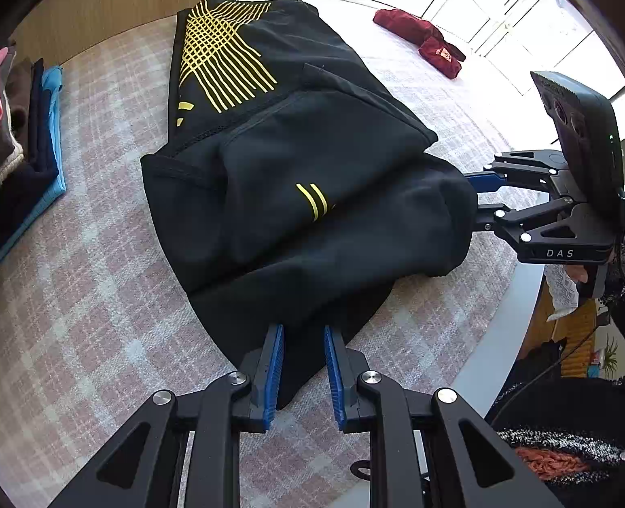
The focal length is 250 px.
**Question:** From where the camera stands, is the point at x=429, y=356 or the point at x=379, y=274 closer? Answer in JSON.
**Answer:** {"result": "point at x=379, y=274"}

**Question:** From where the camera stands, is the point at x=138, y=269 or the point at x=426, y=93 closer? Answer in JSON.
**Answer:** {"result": "point at x=138, y=269"}

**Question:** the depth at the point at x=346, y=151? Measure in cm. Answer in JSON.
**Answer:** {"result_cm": 14.5}

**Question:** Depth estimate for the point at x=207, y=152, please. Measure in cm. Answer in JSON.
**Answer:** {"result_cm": 13.4}

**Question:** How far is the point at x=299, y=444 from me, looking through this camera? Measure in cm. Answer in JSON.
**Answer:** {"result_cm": 11.5}

